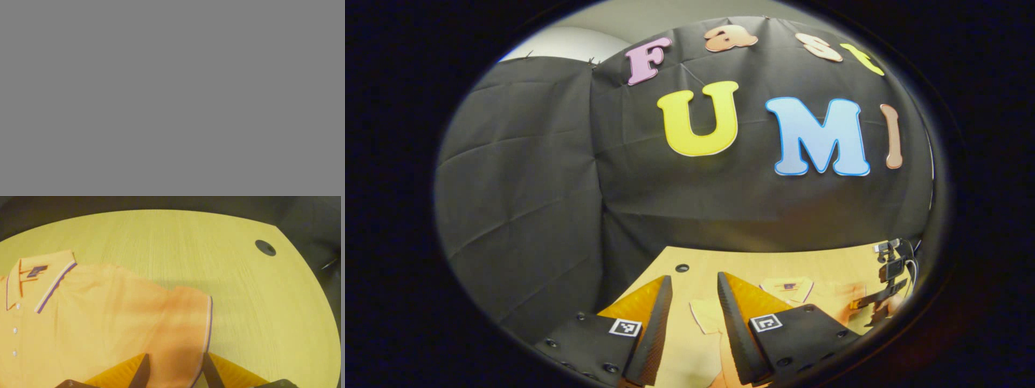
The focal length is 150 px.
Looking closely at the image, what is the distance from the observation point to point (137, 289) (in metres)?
0.195

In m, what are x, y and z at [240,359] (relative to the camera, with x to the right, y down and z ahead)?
(0.082, 0.091, 0.147)

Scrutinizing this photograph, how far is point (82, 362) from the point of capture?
13.1 centimetres

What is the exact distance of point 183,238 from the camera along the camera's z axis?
27.3 centimetres

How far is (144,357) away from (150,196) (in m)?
0.385

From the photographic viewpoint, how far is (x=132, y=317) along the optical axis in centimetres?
17.1

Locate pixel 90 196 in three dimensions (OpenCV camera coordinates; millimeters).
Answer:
(-209, -278, 268)

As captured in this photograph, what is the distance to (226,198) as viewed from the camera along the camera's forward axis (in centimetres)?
30.4

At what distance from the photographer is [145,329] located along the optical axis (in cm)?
16.4

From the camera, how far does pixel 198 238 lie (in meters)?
0.276

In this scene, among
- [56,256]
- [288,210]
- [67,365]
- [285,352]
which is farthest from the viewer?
[288,210]

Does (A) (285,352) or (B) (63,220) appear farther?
(B) (63,220)

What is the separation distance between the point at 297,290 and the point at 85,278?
37.9 cm

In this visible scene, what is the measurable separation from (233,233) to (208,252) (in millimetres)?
118

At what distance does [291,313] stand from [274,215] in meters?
0.367

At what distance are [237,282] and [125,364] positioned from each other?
0.658ft

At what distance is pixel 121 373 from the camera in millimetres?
102

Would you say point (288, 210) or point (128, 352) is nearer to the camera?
point (128, 352)

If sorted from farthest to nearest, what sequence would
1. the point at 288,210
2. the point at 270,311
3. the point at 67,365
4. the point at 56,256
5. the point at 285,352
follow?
the point at 288,210 → the point at 56,256 → the point at 270,311 → the point at 285,352 → the point at 67,365

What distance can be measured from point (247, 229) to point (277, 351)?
333 millimetres

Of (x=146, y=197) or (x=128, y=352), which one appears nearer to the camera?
(x=128, y=352)

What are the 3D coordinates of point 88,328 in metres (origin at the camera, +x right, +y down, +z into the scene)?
(-0.099, 0.049, 0.156)

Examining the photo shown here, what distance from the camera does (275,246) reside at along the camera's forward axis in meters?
0.296
